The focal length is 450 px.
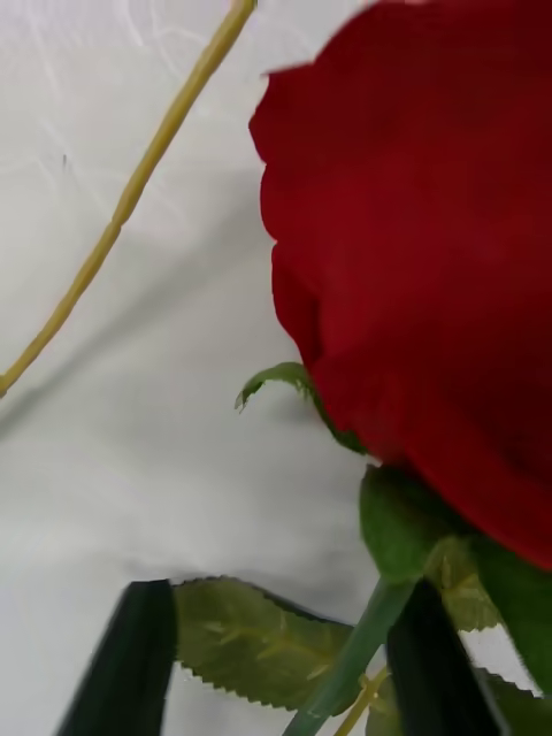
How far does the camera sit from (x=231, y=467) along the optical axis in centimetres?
11.2

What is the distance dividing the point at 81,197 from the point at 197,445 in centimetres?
6.4

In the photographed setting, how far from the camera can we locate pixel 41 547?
0.12 metres

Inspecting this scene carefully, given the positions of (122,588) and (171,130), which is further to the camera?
(122,588)

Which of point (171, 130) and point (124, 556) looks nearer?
point (171, 130)

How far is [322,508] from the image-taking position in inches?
4.42

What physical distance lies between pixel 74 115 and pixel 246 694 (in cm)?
14.7

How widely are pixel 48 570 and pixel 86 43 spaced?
129 mm

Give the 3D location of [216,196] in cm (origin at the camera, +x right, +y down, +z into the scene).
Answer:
(-1.2, -3.9, 10.0)

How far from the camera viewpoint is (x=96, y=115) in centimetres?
9.9

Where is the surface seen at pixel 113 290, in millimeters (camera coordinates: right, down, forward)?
(-37, -19, 106)

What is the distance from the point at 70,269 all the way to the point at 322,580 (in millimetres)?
99

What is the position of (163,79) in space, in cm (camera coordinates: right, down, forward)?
(-2.3, -6.3, 9.7)

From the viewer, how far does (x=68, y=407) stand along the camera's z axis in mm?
112

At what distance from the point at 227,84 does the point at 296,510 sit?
0.324ft

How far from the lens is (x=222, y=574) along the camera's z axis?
0.12 meters

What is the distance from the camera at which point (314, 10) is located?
92 mm

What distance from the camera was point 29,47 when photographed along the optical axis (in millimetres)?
97

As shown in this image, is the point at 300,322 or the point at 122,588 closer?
the point at 300,322

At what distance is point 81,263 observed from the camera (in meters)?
0.10

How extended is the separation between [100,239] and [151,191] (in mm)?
16
